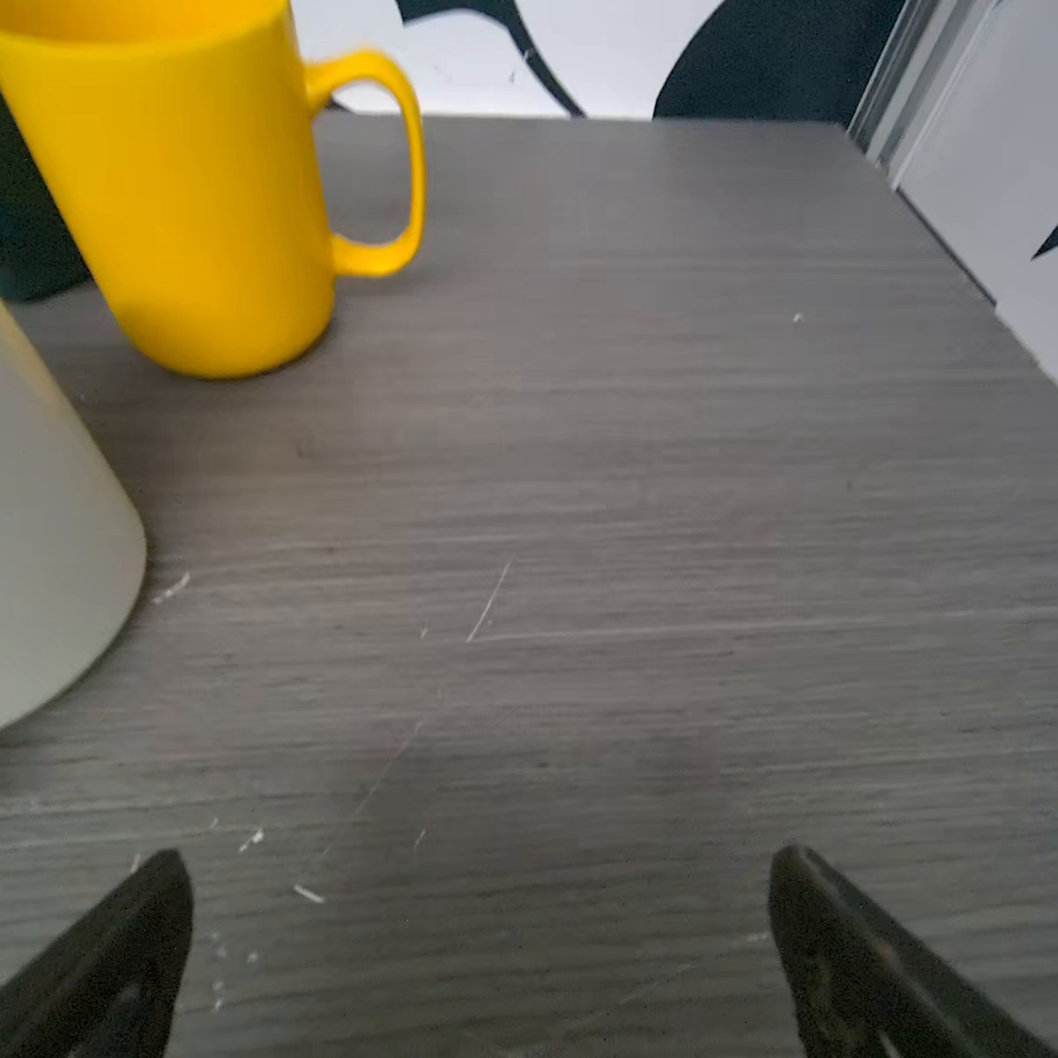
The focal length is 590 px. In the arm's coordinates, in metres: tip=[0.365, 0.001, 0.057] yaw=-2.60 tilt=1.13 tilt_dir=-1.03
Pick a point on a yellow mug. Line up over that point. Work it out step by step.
Yellow mug: pixel (166, 100)
Going straight down, the gripper lands at: (492, 917)
Gap right in the image ≈ -0.081 m
Gap up in the image ≈ 0.147 m
Image right, in the arm's axes = (cos(yaw), sin(yaw)) = (cos(-2.60), sin(-2.60)) = (-0.857, -0.516)
Image up, in the arm's axes = (-sin(yaw), cos(yaw)) = (0.516, -0.857)
Move = gap right * image right + gap up * image up = -0.081 * (-0.857, -0.516) + 0.147 * (0.516, -0.857) = (0.145, -0.084) m
Target = tip + move = (0.365, 0.001) + (0.145, -0.084) = (0.510, -0.083) m
Length of the move = sqrt(0.145^2 + (-0.084)^2) = 0.168 m
Lined up before the move (within 0.02 m)? 0.168 >= 0.02, so no
